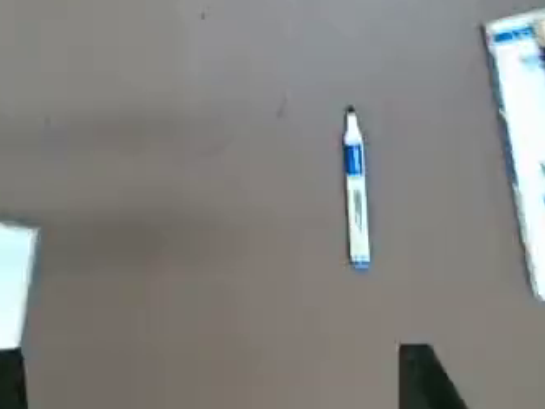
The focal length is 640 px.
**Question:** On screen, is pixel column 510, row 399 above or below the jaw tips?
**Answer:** Pixel column 510, row 399 appears below the jaw tips in the photo.

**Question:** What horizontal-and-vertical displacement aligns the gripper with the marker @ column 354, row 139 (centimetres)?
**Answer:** Correction is 9.1 centimetres to the right and 0.1 centimetres up.

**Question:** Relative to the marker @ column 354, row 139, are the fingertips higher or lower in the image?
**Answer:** In the image, the fingertips appear lower than the marker @ column 354, row 139.

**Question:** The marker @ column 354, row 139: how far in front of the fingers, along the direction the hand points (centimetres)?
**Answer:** Close to 37.2 centimetres.

